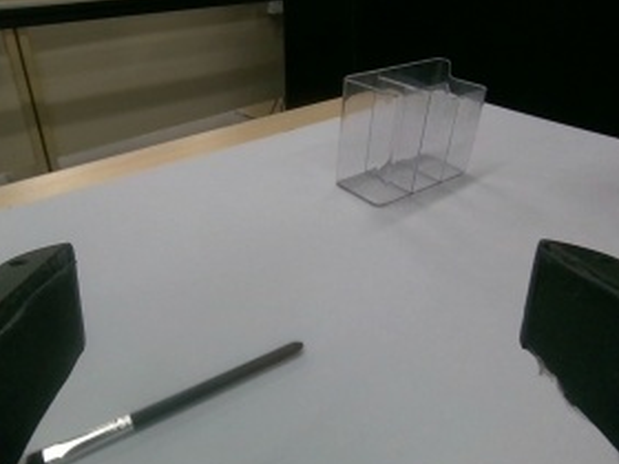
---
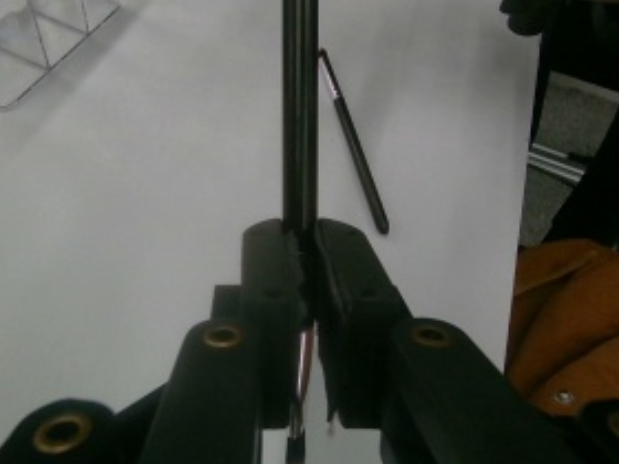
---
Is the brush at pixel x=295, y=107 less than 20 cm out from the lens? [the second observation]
Yes
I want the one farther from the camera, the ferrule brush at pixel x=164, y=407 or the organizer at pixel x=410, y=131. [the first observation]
The organizer
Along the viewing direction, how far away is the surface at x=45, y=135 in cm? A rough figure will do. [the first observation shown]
138 cm
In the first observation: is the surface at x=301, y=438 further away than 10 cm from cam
Yes
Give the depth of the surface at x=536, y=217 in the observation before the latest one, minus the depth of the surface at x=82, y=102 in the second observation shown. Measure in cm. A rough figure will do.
15 cm
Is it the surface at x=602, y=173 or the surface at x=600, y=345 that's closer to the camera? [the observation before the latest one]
The surface at x=600, y=345
